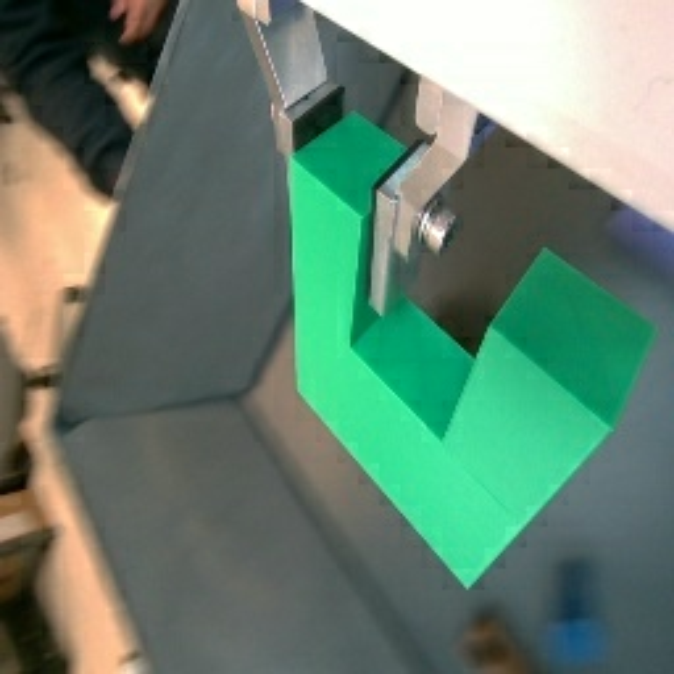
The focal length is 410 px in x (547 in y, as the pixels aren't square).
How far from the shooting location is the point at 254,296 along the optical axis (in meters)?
0.495

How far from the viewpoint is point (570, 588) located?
1.076 ft

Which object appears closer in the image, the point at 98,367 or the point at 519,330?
the point at 519,330

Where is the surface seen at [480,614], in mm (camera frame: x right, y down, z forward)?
(144, 199, 388)

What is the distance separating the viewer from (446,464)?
141 mm

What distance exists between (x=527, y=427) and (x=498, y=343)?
0.066 feet

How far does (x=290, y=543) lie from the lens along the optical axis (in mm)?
466

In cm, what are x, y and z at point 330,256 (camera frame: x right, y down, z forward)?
(0.0, -2.0, 13.6)

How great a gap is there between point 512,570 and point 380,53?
40.4 cm

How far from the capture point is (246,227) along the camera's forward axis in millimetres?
469

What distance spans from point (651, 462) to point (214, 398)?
1.519 ft

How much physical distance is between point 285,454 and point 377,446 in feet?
1.161

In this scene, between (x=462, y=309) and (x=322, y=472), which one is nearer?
(x=462, y=309)

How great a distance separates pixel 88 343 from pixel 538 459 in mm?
492

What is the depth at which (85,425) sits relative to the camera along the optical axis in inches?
20.13

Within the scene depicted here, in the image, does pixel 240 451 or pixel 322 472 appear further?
pixel 240 451

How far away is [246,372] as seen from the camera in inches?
20.69

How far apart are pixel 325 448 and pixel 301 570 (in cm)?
10.3

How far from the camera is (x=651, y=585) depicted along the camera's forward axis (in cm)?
32.4

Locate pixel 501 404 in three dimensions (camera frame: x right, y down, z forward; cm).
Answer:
(4.6, 1.4, 11.0)

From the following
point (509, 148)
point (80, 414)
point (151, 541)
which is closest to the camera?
point (509, 148)

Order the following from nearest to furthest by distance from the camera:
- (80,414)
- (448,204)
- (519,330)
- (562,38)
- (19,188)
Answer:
1. (562,38)
2. (519,330)
3. (448,204)
4. (80,414)
5. (19,188)

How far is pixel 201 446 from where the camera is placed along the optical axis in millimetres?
514
